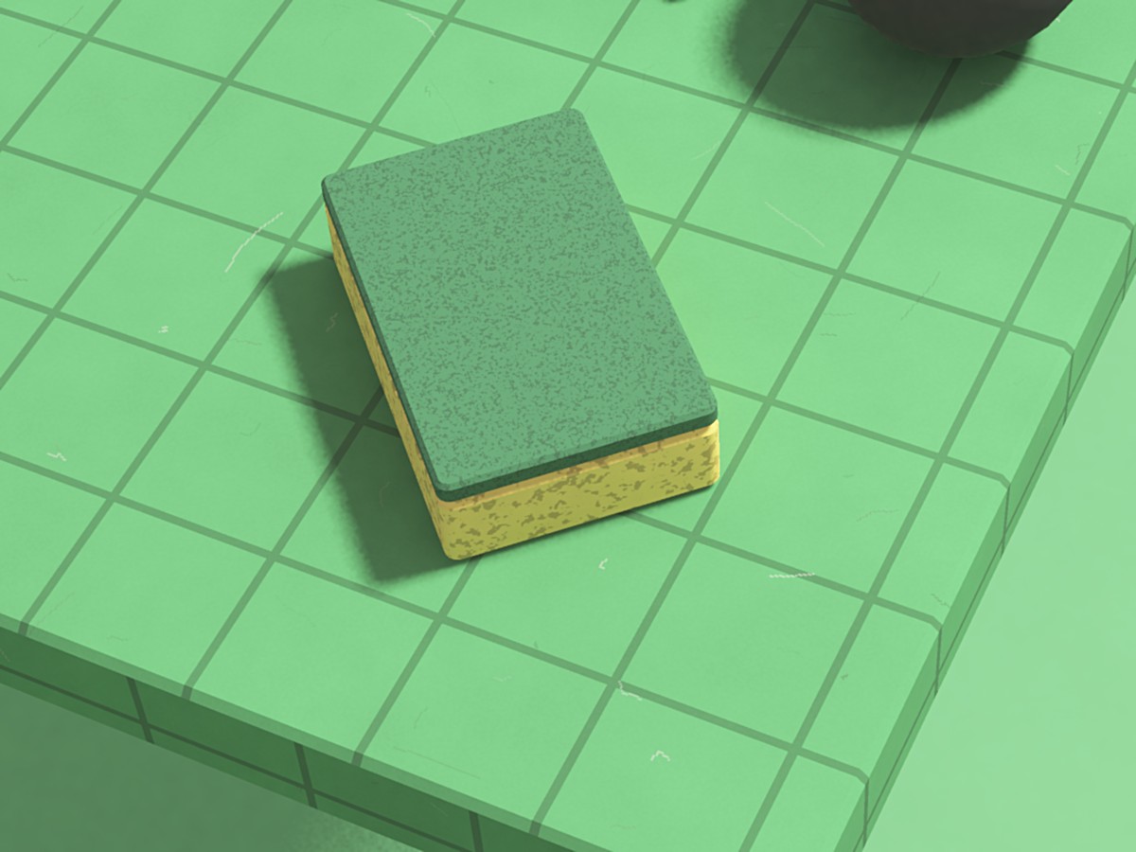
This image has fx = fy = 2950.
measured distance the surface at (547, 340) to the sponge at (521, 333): 0.6 cm.
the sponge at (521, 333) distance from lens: 63.6 cm.
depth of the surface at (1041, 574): 173.1 cm.
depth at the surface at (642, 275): 64.4 cm.
